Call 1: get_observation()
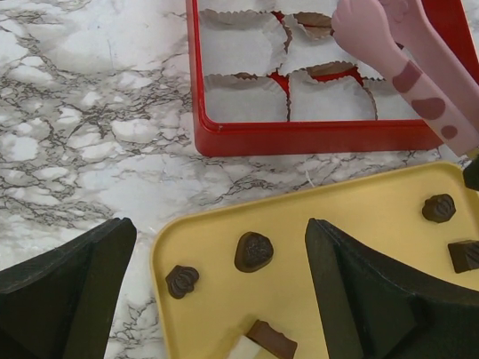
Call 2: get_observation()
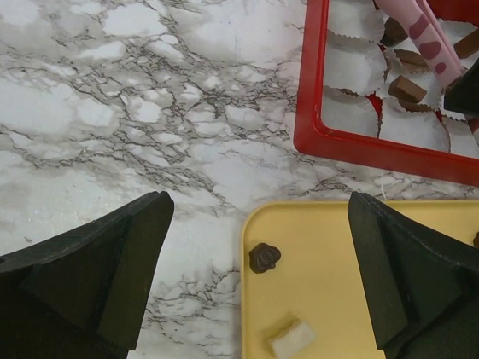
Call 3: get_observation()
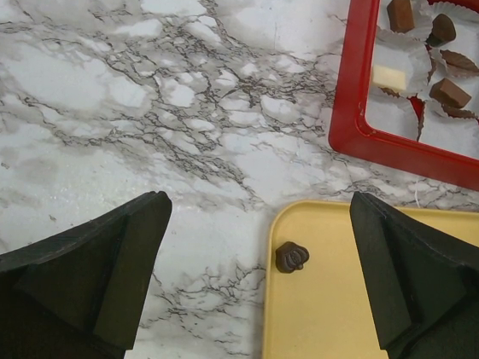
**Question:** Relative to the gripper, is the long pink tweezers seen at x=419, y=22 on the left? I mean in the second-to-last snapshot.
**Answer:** No

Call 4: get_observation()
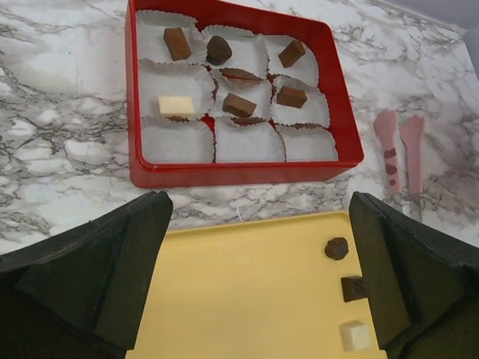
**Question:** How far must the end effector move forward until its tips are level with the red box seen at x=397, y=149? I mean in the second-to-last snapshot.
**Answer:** ~10.5 centimetres

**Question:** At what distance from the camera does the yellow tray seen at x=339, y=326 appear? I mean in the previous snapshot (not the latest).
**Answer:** ~28.1 centimetres

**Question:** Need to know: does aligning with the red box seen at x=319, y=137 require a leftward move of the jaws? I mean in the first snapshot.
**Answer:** No

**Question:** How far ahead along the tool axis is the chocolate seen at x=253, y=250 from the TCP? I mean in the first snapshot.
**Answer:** ~5.4 centimetres

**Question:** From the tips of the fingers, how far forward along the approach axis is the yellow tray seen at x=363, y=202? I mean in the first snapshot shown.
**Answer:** ~10.9 centimetres

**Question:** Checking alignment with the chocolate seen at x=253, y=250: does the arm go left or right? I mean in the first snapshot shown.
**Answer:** Right

